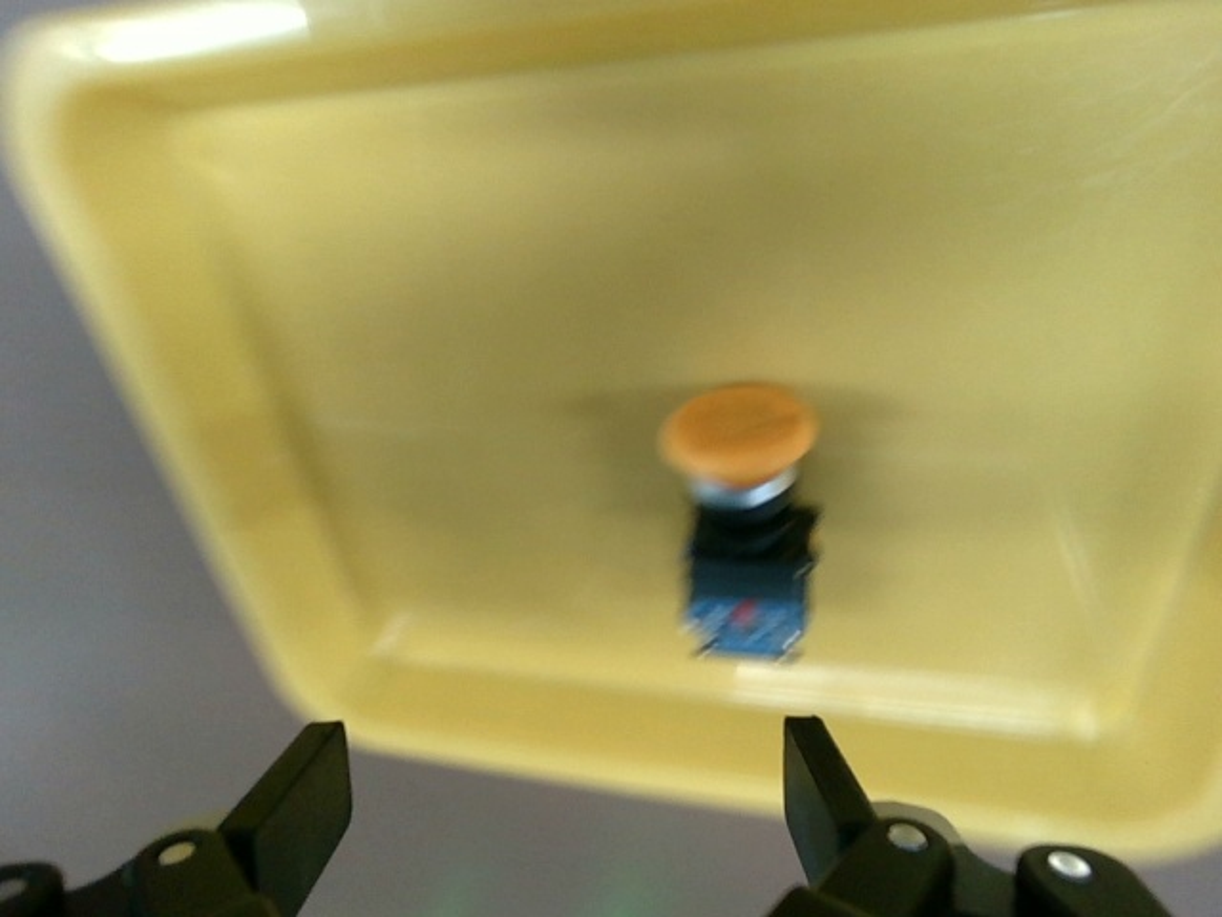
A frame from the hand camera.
Q: Hey, how wide's the yellow button? Answer in cm. A rough figure will do. Leave out the unit.
A: 4
Q: Distance of the yellow tray from the lens? Answer in cm. A rough figure will do. Leave out the unit.
A: 21
